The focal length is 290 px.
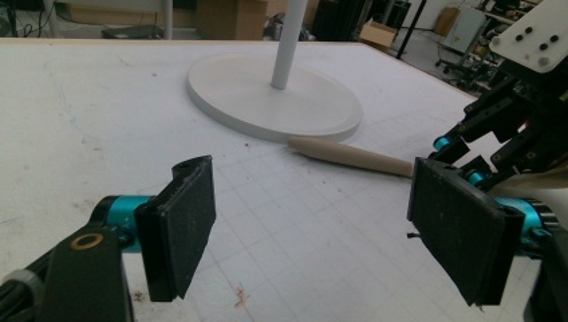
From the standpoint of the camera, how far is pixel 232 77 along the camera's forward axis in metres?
0.341

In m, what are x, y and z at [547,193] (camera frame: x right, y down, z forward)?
(0.289, 0.036, 0.317)

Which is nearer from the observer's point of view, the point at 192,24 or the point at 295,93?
the point at 295,93

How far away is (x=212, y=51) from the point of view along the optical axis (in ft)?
1.386

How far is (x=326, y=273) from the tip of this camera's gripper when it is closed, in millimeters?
87

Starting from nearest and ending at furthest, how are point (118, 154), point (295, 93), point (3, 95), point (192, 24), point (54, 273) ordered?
point (54, 273), point (118, 154), point (3, 95), point (295, 93), point (192, 24)

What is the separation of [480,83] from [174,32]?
300.9cm

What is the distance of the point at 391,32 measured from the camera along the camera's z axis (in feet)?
8.152

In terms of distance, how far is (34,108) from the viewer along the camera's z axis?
0.764 ft

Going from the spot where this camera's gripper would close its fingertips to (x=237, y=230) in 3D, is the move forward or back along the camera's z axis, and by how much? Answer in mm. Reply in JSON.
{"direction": "forward", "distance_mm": 72}

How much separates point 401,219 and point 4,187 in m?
0.265

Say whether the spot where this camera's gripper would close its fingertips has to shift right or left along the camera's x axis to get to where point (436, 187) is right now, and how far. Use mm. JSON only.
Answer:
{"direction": "right", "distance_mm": 36}

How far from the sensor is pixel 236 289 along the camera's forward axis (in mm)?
155

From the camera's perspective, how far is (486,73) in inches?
120.86

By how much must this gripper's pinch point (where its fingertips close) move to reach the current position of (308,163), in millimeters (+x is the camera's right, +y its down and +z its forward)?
(12, -6, 146)

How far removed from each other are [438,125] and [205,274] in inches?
14.56

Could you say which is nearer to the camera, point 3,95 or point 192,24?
point 3,95

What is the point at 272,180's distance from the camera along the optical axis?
229 millimetres

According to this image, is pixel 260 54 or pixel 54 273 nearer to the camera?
pixel 54 273

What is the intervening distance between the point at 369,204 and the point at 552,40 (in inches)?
6.52

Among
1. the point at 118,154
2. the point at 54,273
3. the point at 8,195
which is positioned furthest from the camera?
the point at 118,154

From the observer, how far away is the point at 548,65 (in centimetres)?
19.2

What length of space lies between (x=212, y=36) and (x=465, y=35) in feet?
10.122

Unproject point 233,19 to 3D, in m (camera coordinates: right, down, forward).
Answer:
(-0.360, -1.008, 2.066)

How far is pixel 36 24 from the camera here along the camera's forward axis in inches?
65.33

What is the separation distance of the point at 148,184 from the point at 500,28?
415.5 centimetres

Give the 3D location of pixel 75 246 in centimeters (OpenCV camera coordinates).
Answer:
(-4.4, 1.8, 6.0)
